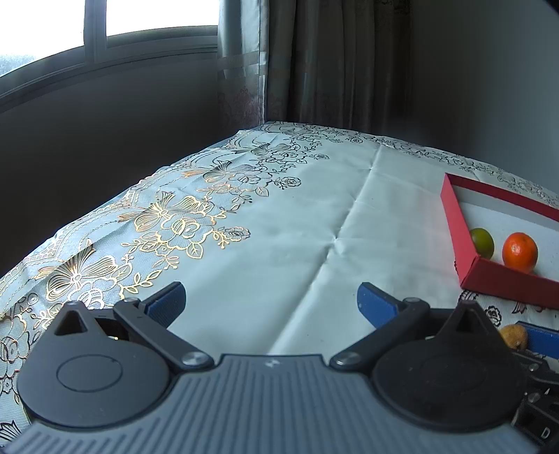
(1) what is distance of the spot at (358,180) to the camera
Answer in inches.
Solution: 13.2 inches
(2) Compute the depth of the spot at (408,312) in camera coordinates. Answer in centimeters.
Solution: 8.3 centimeters
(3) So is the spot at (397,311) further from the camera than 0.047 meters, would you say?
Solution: Yes
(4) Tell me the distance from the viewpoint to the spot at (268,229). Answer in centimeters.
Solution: 24.4 centimeters
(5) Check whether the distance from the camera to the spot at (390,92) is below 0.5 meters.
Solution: No
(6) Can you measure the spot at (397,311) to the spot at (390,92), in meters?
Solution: 1.176 meters
